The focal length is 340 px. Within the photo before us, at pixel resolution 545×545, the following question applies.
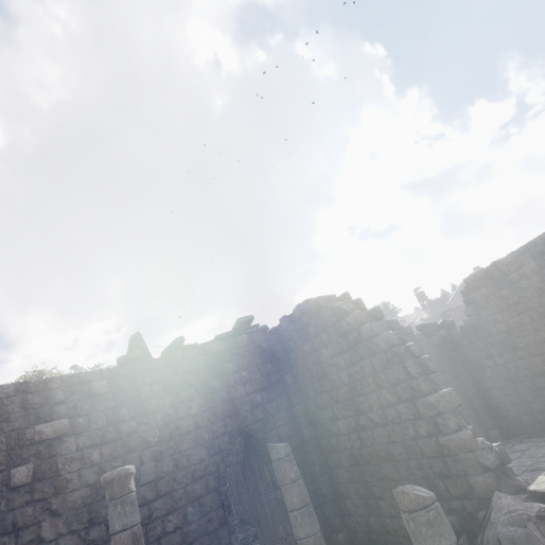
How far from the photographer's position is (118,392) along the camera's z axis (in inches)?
378

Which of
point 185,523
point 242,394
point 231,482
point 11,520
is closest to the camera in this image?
point 11,520

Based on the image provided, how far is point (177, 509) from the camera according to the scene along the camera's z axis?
29.0 feet

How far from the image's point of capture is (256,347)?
12499 millimetres

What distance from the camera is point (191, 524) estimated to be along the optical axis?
881 centimetres

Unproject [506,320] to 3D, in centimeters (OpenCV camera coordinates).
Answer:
(1013, 217, 1520)

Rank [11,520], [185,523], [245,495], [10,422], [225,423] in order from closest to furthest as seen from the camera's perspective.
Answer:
[11,520]
[10,422]
[185,523]
[225,423]
[245,495]

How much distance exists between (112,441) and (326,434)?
20.6ft

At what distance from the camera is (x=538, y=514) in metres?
5.90

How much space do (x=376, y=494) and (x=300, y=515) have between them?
2.98 meters

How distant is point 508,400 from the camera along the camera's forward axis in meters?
15.3

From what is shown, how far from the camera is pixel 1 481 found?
24.6 feet

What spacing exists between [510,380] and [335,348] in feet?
33.1

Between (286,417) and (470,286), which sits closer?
(286,417)

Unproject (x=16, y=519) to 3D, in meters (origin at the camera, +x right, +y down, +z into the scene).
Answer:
(-5.66, 5.48, 7.31)

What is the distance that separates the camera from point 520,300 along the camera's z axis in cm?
1470

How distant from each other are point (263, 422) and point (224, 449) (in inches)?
60.7

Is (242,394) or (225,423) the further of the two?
(242,394)

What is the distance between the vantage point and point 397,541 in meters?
8.79

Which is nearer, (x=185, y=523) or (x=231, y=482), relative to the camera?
(x=185, y=523)

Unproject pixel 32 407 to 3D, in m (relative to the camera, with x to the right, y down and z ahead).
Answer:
(-6.15, 3.49, 8.45)

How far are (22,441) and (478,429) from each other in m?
17.2

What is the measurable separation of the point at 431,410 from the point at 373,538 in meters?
4.53
